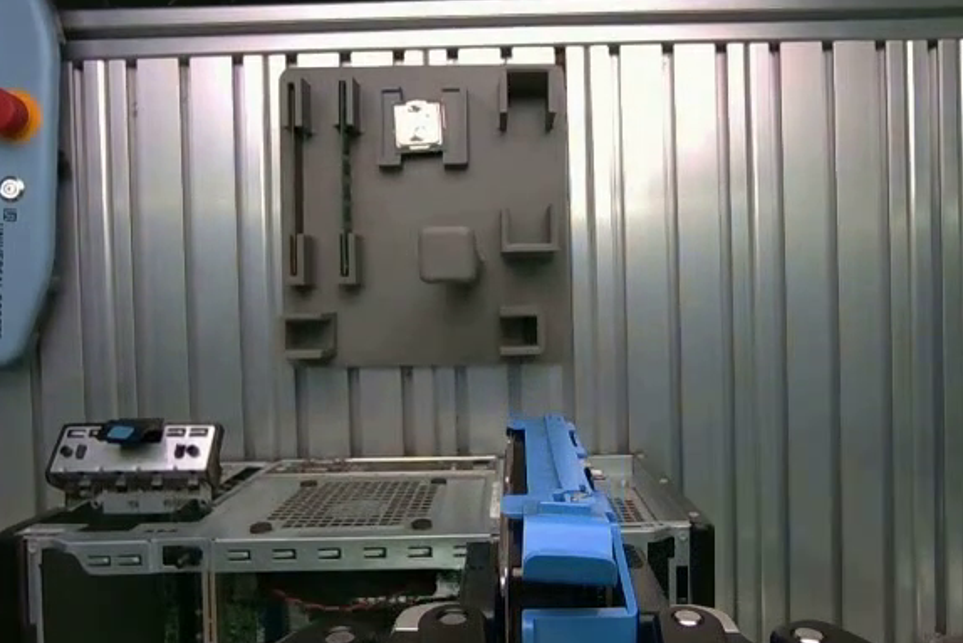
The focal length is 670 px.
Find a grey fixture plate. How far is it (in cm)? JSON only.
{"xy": [482, 190], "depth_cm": 48.3}
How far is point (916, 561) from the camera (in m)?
0.497
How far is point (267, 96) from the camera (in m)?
0.488
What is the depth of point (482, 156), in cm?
48.3
